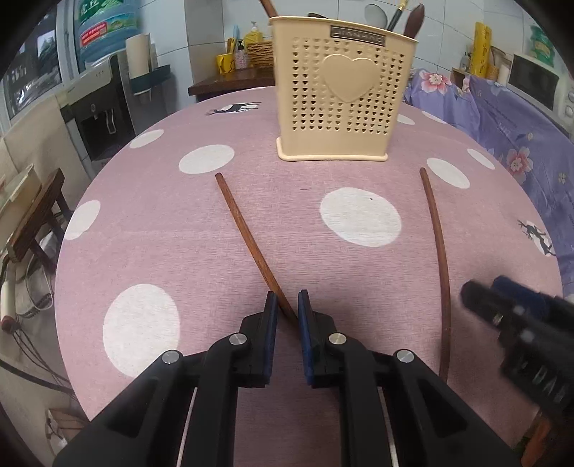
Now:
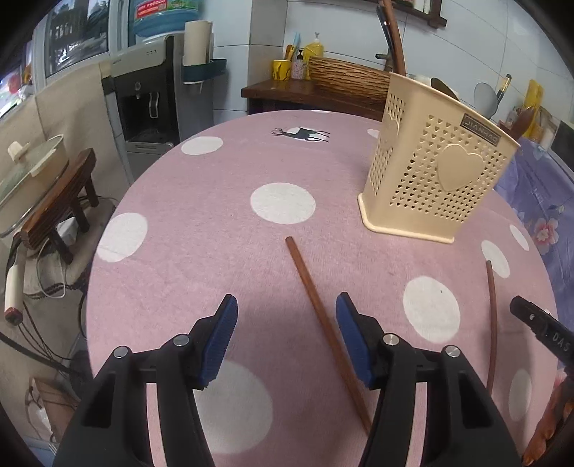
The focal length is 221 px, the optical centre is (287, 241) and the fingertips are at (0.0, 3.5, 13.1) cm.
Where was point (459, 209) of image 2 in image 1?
[375, 119]
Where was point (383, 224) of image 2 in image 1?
[297, 152]
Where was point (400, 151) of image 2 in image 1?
[281, 77]
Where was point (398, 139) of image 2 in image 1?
[277, 69]
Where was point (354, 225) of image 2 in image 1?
[270, 160]
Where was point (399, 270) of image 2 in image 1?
[316, 185]
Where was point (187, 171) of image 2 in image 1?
[133, 160]
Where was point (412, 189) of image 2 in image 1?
[309, 109]
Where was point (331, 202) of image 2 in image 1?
[248, 149]
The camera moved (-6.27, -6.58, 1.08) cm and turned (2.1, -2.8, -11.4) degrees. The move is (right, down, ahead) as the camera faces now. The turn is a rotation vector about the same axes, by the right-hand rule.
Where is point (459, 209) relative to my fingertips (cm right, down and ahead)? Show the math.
Match in image 1: (375, 119)
Lens distortion: too large to triangulate
Depth by eye ≈ 18.5 cm
Right of the camera ≈ 18.9 cm
Down from the camera ≈ -3.5 cm
From the fingertips = (right, down, depth) − fingertips = (18.9, -3.5, 18.5) − (0.0, 3.5, 13.1) = (18.9, -7.0, 5.4) cm
Between the fingers? no
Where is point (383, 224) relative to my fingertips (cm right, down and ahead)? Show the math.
Match in image 1: (297, 152)
Lens distortion: too large to triangulate
Depth by eye ≈ 21.9 cm
Right of the camera ≈ 10.3 cm
Down from the camera ≈ -1.7 cm
From the fingertips = (right, down, depth) − fingertips = (10.3, -1.7, 21.9) − (0.0, 3.5, 13.1) = (10.3, -5.2, 8.8) cm
Between the fingers? no
